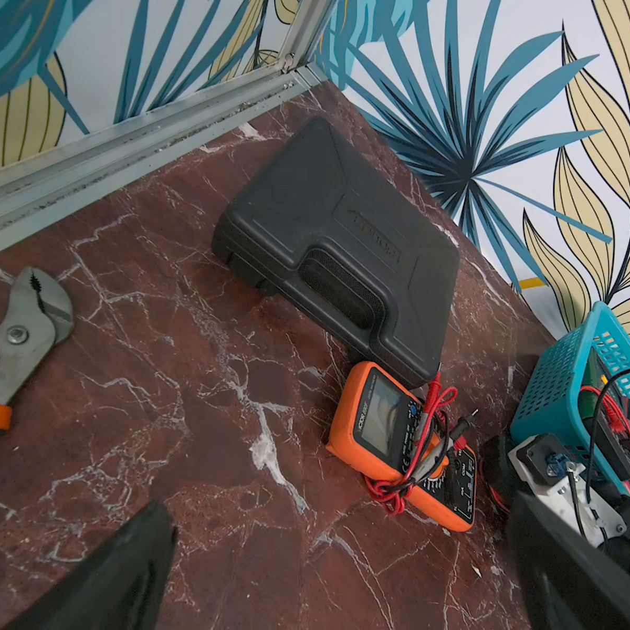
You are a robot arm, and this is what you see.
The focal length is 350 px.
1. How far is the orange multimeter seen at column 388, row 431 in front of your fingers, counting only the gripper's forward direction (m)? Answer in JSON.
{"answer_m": 0.164}
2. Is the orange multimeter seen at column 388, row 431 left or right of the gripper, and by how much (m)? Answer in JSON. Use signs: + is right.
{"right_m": 0.040}
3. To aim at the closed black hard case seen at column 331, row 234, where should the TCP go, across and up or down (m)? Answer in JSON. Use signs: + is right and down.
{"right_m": -0.010, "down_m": -0.004}
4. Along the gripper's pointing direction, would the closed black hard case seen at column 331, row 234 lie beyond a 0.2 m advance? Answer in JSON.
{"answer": true}
